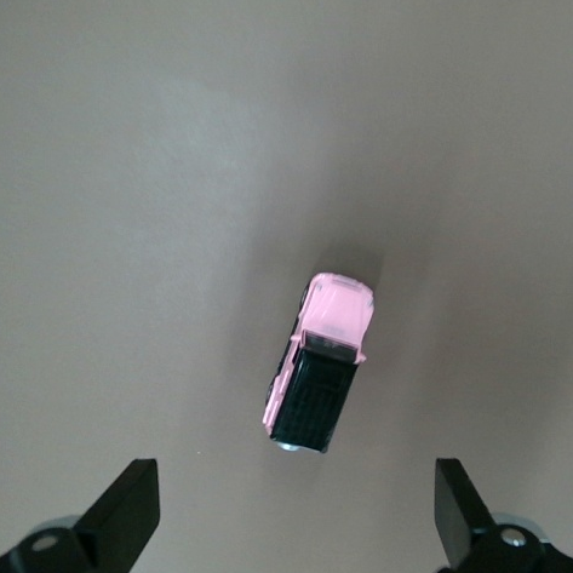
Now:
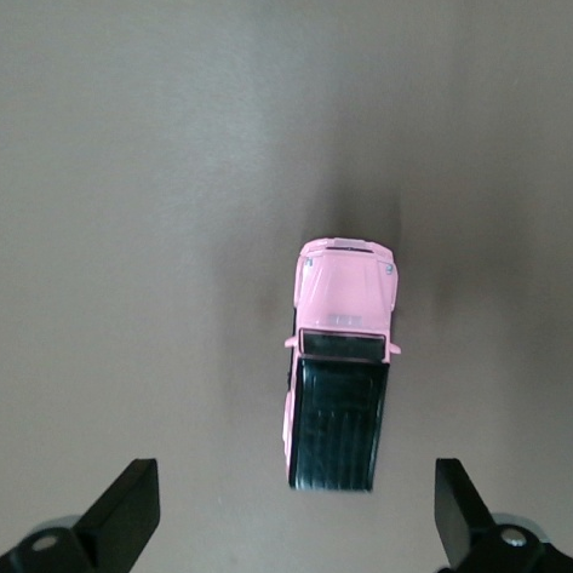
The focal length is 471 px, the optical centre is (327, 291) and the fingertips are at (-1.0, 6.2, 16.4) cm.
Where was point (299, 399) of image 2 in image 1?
[294, 376]
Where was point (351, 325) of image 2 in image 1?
[338, 335]
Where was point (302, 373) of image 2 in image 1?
[300, 359]
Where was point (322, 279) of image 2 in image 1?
[325, 301]
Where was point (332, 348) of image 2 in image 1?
[322, 347]
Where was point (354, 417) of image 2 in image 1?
[327, 396]
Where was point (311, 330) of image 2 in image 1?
[311, 332]
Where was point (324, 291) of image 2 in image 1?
[324, 309]
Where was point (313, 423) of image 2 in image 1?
[299, 395]
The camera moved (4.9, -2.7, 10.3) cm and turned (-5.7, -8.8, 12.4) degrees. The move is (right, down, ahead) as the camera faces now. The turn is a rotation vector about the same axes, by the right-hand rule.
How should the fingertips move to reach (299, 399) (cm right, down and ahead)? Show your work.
Same point in image 1: (294, 376)
Lens distortion: small
Corrected for the turn = (294, 376) rotated by (5.7, 8.8, -12.4) degrees = (380, 326)
Parallax in x = 380 - 299 = 81 px
Pixels from centre = 380 - 327 = 53 px
Depth = (focal length * move right - pixels from centre * move ahead) / parallax = (471 * 4.9 - 53 * 10.3) / 81 = (2307.9 - 545.9) / 81 = 1762 / 81 = 21.8 cm
Right of the camera = (x - centre x) * depth / focal length = (299 - 327) * 21.8 / 471 = -1.3 cm
Down from the camera = (y - centre y) * depth / focal length = (399 - 291) * 21.8 / 471 = 5.0 cm
Offset = (right, down, depth) - fingertips = (-1.3, 5.0, 21.8) - (-1.0, 6.2, 16.4) = (-0.3, -1.2, 5.4) cm
Between the fingers? no
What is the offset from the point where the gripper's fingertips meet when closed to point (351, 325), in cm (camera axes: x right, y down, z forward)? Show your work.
Same point in image 1: (338, 335)
Lens distortion: small
Corrected for the turn = (338, 335) rotated by (5.7, 8.8, -12.4) degrees = (415, 277)
Parallax in x = 415 - 351 = 64 px
Pixels from centre = 415 - 327 = 88 px
Depth = (focal length * move right - pixels from centre * move ahead) / parallax = (471 * 4.9 - 88 * 10.3) / 64 = (2307.9 - 906.4) / 64 = 1401.5 / 64 = 21.9 cm
Right of the camera = (x - centre x) * depth / focal length = (351 - 327) * 21.9 / 471 = 1.1 cm
Down from the camera = (y - centre y) * depth / focal length = (325 - 291) * 21.9 / 471 = 1.6 cm
Offset = (right, down, depth) - fingertips = (1.1, 1.6, 21.9) - (-1.0, 6.2, 16.4) = (2.1, -4.6, 5.5) cm
Between the fingers? no
